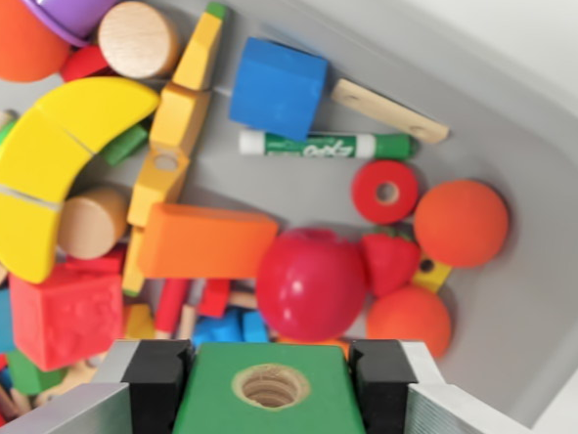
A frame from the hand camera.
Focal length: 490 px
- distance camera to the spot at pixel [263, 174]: 36 cm.
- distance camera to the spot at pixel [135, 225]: 33 cm.
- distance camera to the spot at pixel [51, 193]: 30 cm.
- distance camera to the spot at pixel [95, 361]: 40 cm.
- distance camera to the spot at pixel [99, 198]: 33 cm.
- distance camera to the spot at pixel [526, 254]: 32 cm.
